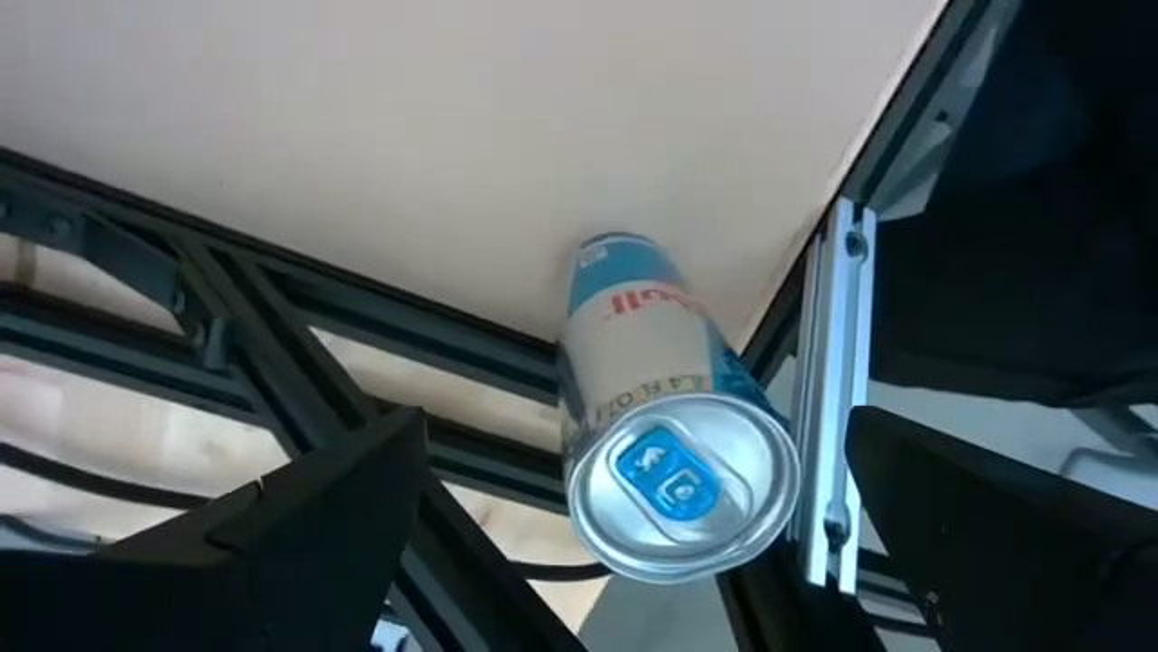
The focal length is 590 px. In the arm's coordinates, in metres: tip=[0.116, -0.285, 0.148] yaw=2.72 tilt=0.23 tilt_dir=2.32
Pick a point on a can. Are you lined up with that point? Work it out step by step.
Can: pixel (661, 426)
Spot straight below the gripper: (534, 230)
Gap right in the image ≈ 0.015 m
Gap up in the image ≈ -0.019 m
Image right, in the arm's axes = (cos(yaw), sin(yaw)) = (cos(2.72), sin(2.72)) = (-0.912, 0.409)
Image up, in the arm's axes = (-sin(yaw), cos(yaw)) = (-0.409, -0.912)
Move = gap right * image right + gap up * image up = 0.015 * (-0.912, 0.409) + (-0.019) * (-0.409, -0.912) = (-0.006, 0.023) m
New position = tip + move = (0.116, -0.285) + (-0.006, 0.023) = (0.110, -0.262) m
Length of the move = sqrt((-0.006)^2 + 0.023^2) = 0.024 m
Lined up (within 0.02 m)? 0.024 >= 0.02, so no
